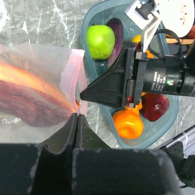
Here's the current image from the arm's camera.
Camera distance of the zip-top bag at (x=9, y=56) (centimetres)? About 40cm.
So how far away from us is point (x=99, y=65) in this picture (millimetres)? Point (x=99, y=65) sits about 425mm away.
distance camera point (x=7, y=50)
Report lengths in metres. Depth: 0.38m.
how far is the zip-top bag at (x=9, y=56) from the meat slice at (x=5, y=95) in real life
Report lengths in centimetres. Approximately 10cm.
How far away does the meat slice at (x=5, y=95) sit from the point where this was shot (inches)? That's 15in.
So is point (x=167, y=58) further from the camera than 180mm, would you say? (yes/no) yes
